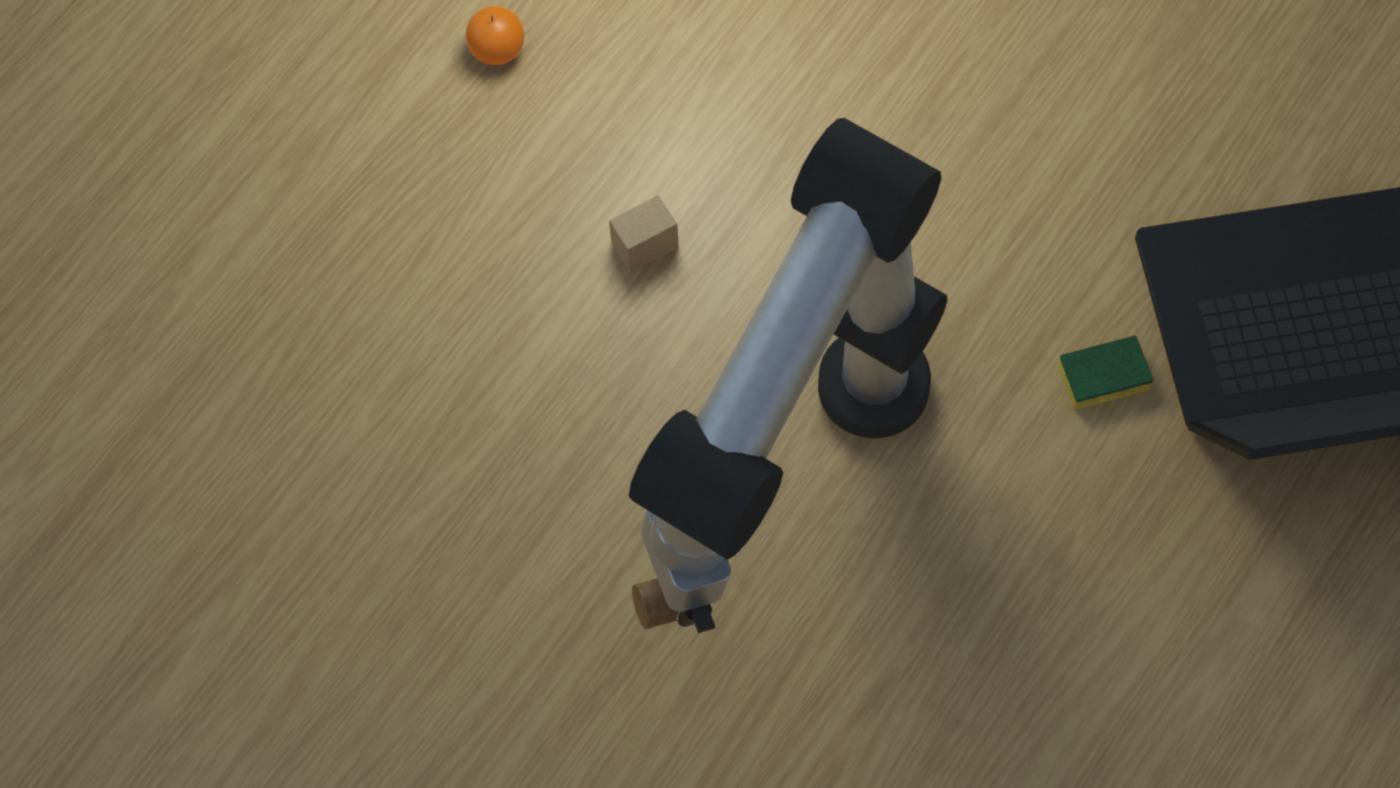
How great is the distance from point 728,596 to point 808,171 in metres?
0.58

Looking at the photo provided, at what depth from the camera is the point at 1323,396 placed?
2.56 metres

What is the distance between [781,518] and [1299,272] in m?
0.62

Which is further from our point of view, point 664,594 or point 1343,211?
point 1343,211

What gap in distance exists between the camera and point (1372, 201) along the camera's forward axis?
2.65m

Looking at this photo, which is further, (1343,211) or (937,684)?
(1343,211)

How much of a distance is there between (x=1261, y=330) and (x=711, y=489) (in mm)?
836

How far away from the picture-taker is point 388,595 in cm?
249.9

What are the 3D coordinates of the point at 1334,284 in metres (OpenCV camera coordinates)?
(0.678, -0.117, 2.612)

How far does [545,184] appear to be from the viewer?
2.70m

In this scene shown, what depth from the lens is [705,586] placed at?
2.14 metres

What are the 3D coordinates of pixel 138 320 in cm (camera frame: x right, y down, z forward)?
(-60.6, -7.9, 263.6)

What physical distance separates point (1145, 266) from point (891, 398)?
0.33 meters

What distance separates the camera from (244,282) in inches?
104.43

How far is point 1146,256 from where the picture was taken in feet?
8.63

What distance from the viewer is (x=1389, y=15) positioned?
2.77 meters

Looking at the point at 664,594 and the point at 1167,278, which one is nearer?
the point at 664,594
